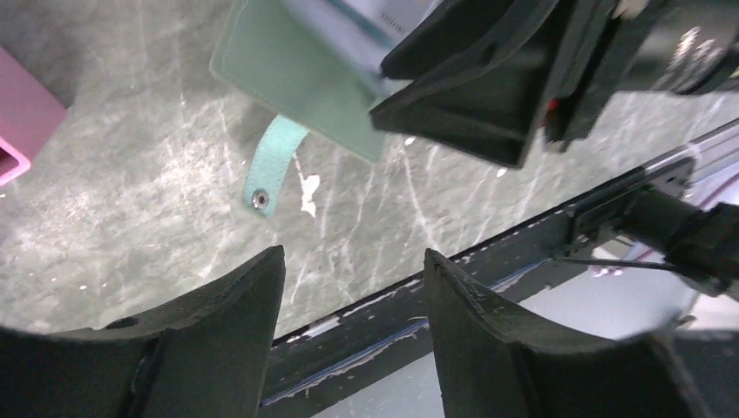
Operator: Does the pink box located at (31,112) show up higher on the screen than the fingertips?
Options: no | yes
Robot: yes
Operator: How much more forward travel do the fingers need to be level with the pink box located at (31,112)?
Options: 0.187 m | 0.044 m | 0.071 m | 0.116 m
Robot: 0.044 m
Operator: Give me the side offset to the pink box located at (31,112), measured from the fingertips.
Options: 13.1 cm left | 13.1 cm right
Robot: 13.1 cm left
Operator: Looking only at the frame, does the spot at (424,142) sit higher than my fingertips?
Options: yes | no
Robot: yes
